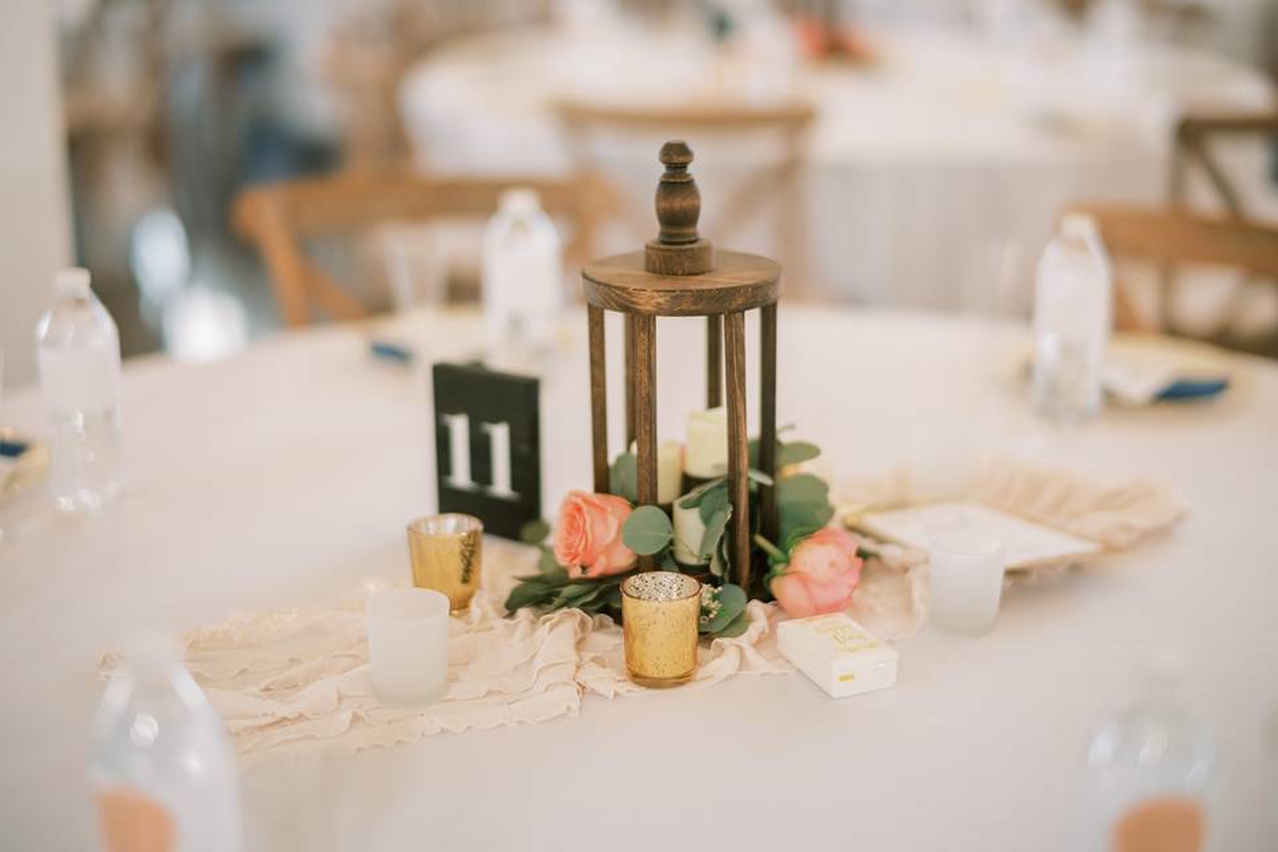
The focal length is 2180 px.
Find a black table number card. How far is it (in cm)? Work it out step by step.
Position in the image: (487, 446)
Edges: (473, 364), (505, 537)
Size in the image = sqrt((505 - 473)^2 + (537 - 364)^2) = 176 px
Physical size: about 15.5 cm
Depth = focal length * physical size / size in the image = 2180 * 15.5 / 176 = 192.0 cm
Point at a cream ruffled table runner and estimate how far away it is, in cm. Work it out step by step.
Position in the image: (573, 646)
Edges: (109, 670), (1180, 502)
Size in the image = sqrt((1180 - 109)^2 + (670 - 502)^2) = 1084 px
Physical size: about 84.3 cm
Depth = focal length * physical size / size in the image = 2180 * 84.3 / 1084 = 169.5 cm
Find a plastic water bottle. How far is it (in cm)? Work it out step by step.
Position in the image: (81, 394)
Edges: (73, 269), (87, 509)
Size in the image = sqrt((87 - 73)^2 + (509 - 269)^2) = 240 px
Physical size: about 22.2 cm
Depth = focal length * physical size / size in the image = 2180 * 22.2 / 240 = 201.7 cm
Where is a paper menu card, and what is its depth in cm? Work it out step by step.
Position in the image: (983, 517)
Edges: (857, 517), (1100, 549)
Size in the image = sqrt((1100 - 857)^2 + (549 - 517)^2) = 245 px
Physical size: about 21.2 cm
Depth = focal length * physical size / size in the image = 2180 * 21.2 / 245 = 188.6 cm
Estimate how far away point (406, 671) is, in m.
1.609
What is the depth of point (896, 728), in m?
1.600
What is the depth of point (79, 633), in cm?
174.2
